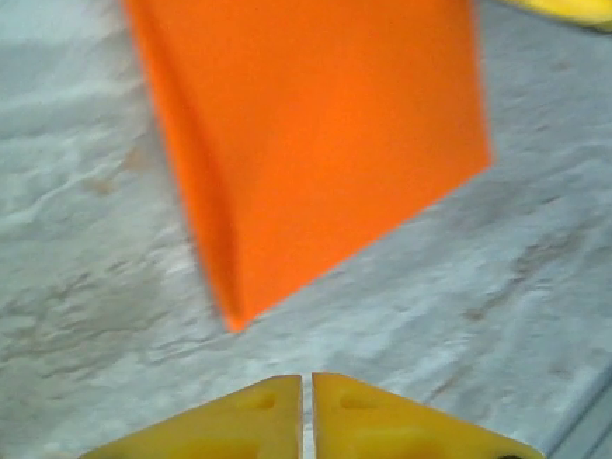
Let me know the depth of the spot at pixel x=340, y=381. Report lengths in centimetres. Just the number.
8.7

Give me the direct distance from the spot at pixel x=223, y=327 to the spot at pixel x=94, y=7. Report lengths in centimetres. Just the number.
6.8

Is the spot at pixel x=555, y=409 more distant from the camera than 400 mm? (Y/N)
N

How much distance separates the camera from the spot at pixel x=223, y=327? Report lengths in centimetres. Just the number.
12.0

